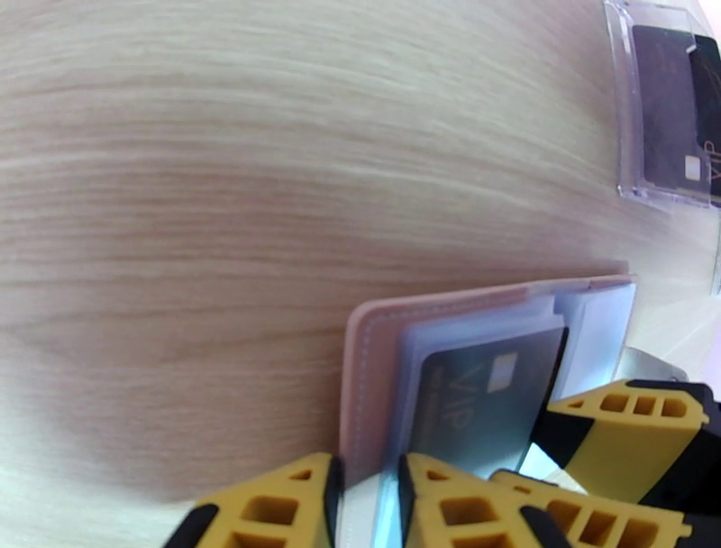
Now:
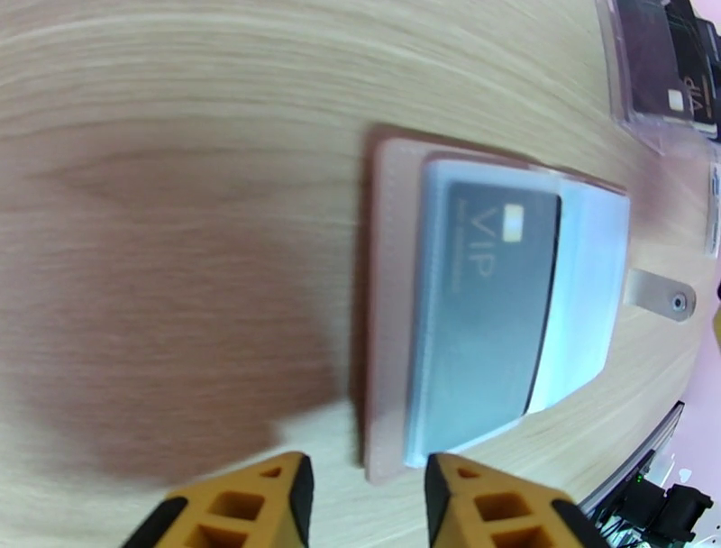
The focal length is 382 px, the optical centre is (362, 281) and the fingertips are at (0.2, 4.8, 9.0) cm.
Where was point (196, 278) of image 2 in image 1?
[150, 425]
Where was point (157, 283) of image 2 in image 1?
[116, 427]
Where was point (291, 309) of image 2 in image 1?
[241, 448]
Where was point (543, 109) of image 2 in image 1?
[534, 203]
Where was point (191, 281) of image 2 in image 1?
[145, 427]
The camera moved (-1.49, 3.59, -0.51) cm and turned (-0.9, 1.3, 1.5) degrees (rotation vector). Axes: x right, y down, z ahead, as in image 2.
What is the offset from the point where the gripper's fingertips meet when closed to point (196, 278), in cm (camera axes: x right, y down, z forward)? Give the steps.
Same point in image 1: (150, 425)
Lens distortion: too large to triangulate
Depth ≈ 8.1 cm
Right of the camera ≈ -3.8 cm
Down from the camera ≈ -0.1 cm
Offset = (right, down, depth) - fingertips = (-3.8, -0.1, 8.1) - (0.2, 4.8, 9.0) = (-4.0, -4.9, -0.9) cm
If I closed now, would that point be between the fingertips? no
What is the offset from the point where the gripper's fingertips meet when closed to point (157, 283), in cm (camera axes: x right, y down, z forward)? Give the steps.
Same point in image 1: (116, 427)
Lens distortion: too large to triangulate
Depth ≈ 7.6 cm
Right of the camera ≈ -4.6 cm
Down from the camera ≈ 0.0 cm
Offset = (right, down, depth) - fingertips = (-4.6, 0.0, 7.6) - (0.2, 4.8, 9.0) = (-4.8, -4.8, -1.4) cm
If I closed now, would that point be between the fingertips? no
